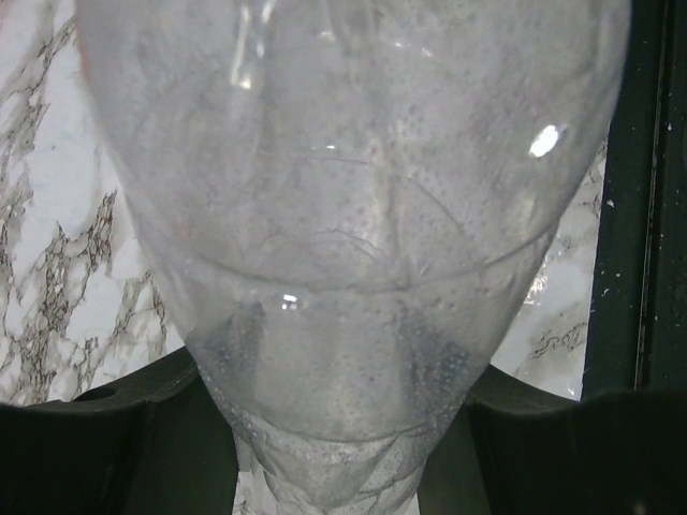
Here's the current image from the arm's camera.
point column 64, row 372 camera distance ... 32.4 centimetres
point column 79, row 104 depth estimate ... 37.9 centimetres
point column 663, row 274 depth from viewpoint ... 27.8 centimetres
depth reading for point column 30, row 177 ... 37.0 centimetres
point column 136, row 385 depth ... 8.2 centimetres
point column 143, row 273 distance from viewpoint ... 33.3 centimetres
